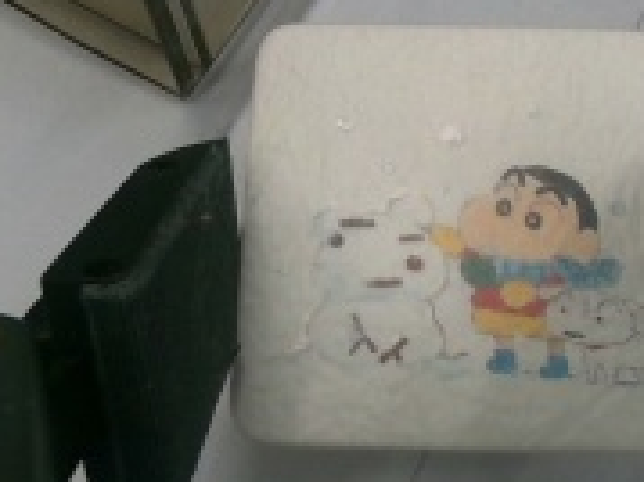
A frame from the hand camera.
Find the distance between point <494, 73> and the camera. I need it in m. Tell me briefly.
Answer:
The camera is separated from point <494, 73> by 0.095 m.
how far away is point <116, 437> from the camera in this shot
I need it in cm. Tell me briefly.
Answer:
Point <116, 437> sits 7.3 cm from the camera.
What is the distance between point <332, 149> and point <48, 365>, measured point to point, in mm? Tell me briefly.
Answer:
As the crow flies, point <332, 149> to point <48, 365> is 41 mm.
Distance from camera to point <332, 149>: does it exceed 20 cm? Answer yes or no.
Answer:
no
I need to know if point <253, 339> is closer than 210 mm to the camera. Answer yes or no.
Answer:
yes
